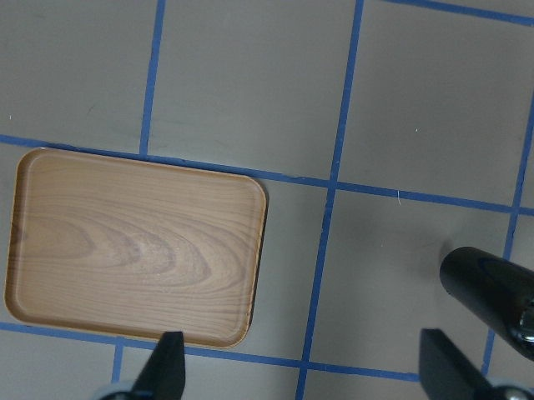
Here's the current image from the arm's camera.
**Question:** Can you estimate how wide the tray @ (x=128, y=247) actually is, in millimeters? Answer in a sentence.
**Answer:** The tray @ (x=128, y=247) measures 312 mm across.

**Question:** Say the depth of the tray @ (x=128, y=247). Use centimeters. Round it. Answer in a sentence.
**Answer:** The depth of the tray @ (x=128, y=247) is 49 cm.

